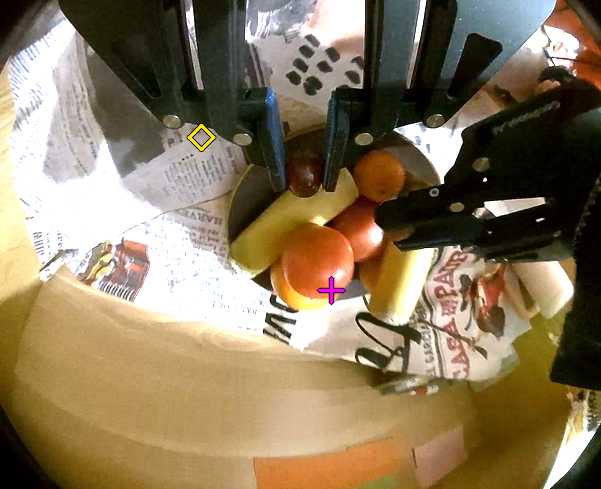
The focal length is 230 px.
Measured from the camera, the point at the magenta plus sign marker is 14.0 centimeters away.
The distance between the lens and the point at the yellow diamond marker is 14.5 centimeters.
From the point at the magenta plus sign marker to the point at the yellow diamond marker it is 13.9 centimeters.
